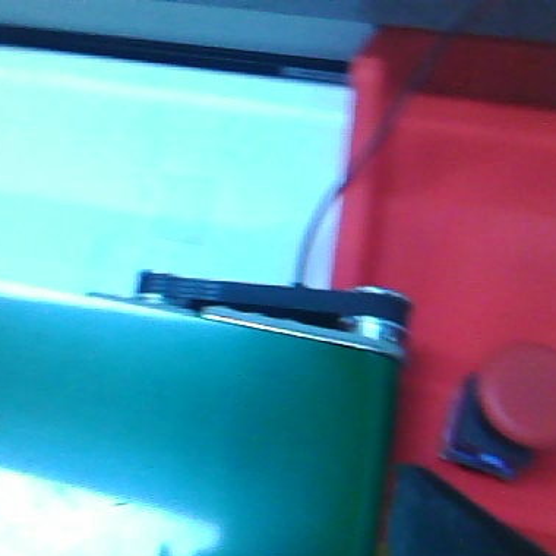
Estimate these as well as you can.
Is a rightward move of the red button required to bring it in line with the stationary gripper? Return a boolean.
false
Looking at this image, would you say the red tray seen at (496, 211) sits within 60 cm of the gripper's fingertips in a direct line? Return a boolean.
true
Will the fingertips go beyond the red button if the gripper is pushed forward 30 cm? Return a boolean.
true
